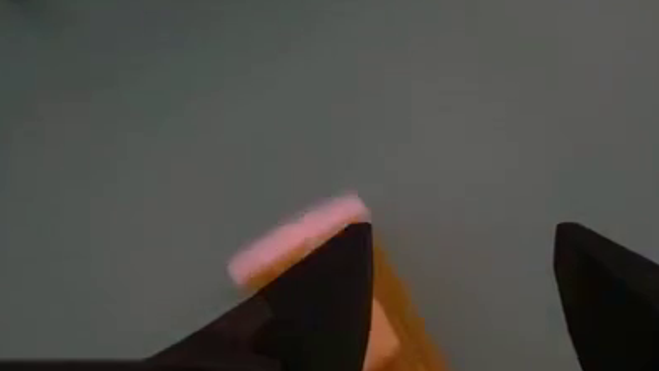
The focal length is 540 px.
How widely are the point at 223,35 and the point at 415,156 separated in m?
0.089

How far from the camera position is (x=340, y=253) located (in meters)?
0.092

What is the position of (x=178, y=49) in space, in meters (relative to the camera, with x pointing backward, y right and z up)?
(-0.215, -0.057, 0.052)

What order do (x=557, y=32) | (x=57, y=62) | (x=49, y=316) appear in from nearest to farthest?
(x=49, y=316) < (x=57, y=62) < (x=557, y=32)

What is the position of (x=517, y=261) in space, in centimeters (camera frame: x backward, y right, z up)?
(-20.1, 7.2, -2.9)

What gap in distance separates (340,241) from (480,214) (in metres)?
0.121

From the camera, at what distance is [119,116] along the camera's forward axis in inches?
8.10

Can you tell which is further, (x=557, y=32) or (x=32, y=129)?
(x=557, y=32)

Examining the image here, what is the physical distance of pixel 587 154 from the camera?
8.50 inches

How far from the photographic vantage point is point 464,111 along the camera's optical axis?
0.713 feet

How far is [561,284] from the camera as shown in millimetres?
98

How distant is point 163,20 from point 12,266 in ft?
0.328

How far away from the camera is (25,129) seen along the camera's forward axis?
0.662 feet

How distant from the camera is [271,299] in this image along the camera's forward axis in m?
0.075

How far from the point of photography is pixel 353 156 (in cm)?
20.8

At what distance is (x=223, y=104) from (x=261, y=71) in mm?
20

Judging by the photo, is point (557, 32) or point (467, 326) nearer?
point (467, 326)
